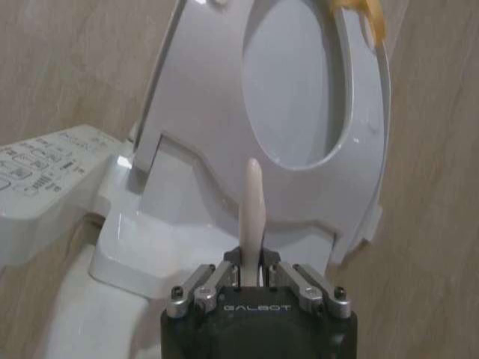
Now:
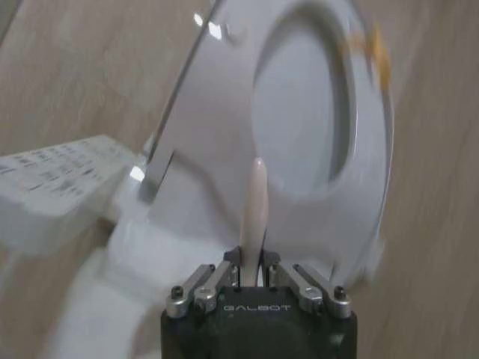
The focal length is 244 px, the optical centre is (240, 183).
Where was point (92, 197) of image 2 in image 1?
[74, 193]
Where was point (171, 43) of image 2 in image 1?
[152, 20]
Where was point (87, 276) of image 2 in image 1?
[77, 277]
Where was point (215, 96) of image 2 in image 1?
[202, 70]
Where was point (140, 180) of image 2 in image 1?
[128, 169]
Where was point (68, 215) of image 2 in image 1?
[45, 215]
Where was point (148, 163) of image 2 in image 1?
[135, 150]
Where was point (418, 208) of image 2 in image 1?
[415, 169]
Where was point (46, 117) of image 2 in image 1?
[22, 112]
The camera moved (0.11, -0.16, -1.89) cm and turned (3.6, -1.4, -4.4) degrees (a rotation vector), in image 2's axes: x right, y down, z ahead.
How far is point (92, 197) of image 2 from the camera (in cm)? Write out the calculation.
In image 1: (74, 193)
Lens distortion: small
Without the rotation = (74, 193) rotated by (-3.6, 1.4, 4.4) degrees = (81, 196)
Shift in x = 81 − 92 = -11 px
Pixels from centre = 81 − 240 = -159 px
Depth = (focal length × move right − pixels from centre × move ahead) / shift = (244 × 0.11 − (-159) × (-1.89)) / (-11) = (26.84 − 300.51) / (-11) = -273.67 / (-11) = 24.9 cm
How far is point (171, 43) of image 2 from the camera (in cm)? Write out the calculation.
In image 1: (152, 20)
Lens distortion: small, but non-square pixels can throw off triangulation
Estimated depth ≈ 65.9 cm
